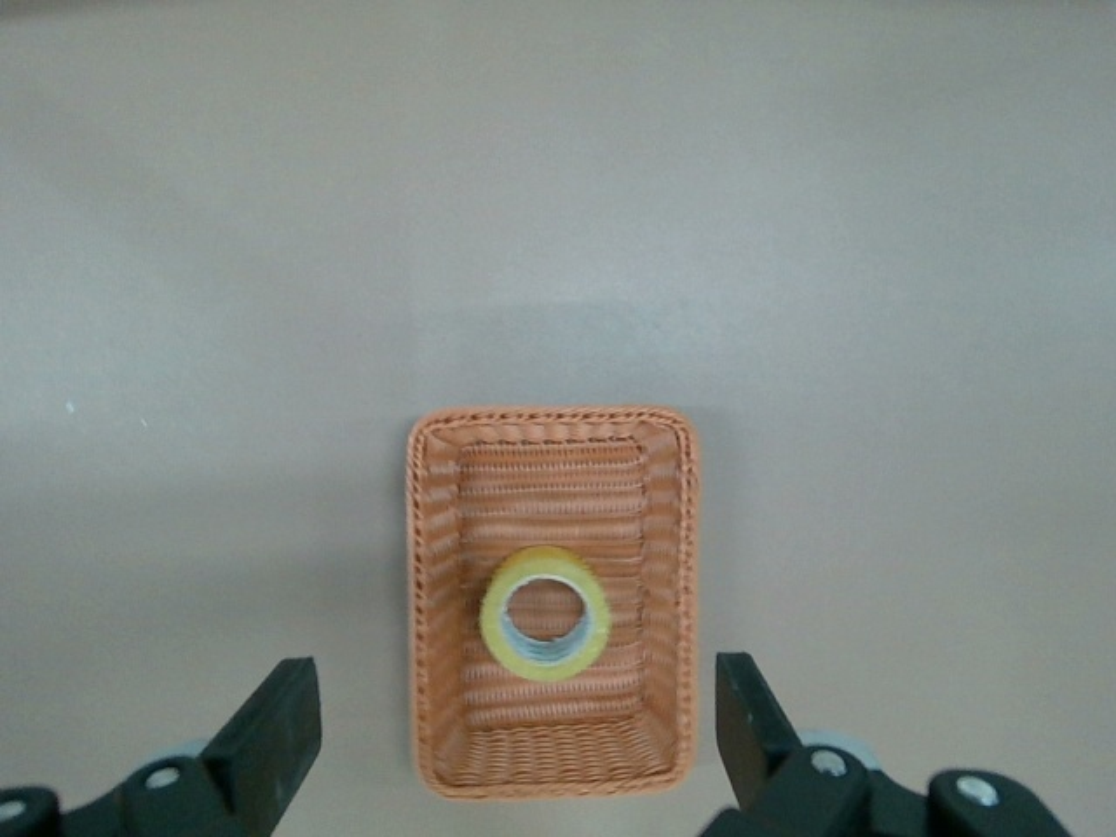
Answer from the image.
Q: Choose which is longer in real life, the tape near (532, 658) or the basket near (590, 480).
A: the basket
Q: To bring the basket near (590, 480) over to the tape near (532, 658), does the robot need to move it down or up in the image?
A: down
